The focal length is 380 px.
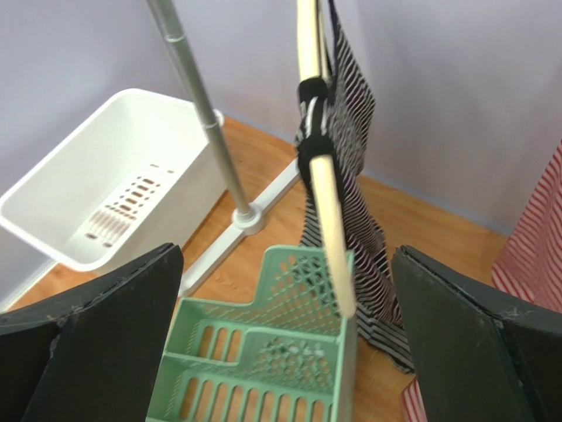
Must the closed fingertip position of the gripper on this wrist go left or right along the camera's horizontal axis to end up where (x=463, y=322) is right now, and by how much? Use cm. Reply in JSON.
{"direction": "right", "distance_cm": 4.1}

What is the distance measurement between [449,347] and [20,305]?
83.7cm

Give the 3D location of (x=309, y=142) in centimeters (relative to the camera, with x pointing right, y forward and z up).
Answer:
(1.6, 20.7, 3.8)

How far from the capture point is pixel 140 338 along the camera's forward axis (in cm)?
11.2

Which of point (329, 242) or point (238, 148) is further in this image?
point (238, 148)

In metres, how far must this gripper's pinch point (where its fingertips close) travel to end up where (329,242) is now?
0.062

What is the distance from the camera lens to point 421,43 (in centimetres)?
47.7

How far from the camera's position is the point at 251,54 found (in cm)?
70.6

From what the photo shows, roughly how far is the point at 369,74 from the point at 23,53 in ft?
1.859

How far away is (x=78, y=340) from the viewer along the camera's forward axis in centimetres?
8.0

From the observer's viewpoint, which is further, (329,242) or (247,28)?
(247,28)

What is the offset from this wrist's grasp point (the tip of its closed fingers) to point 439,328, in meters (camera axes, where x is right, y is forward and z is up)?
(0.042, -0.048, -0.015)

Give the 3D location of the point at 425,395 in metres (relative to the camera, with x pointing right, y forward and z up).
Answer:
(0.044, 0.113, -0.056)

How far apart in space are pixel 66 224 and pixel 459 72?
2.361 feet

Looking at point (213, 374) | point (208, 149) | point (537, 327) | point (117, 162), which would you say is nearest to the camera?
point (537, 327)

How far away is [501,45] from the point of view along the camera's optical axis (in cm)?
41.8

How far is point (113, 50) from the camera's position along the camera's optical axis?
74.3cm

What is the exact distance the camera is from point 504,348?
0.230 ft

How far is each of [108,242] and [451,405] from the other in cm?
73.2

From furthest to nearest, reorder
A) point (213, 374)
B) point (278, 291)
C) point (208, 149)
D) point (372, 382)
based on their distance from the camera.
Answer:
point (208, 149)
point (213, 374)
point (372, 382)
point (278, 291)

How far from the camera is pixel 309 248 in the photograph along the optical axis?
14.14 inches

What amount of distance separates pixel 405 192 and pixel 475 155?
0.169m

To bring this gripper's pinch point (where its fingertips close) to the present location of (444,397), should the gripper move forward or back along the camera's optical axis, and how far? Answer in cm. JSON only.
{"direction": "back", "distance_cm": 5.1}

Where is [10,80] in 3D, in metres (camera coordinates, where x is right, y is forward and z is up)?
(-0.450, 0.626, 0.217)

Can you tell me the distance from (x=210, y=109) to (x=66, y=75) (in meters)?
0.380

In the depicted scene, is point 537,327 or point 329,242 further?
point 329,242

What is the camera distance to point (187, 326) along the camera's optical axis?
57.0 centimetres
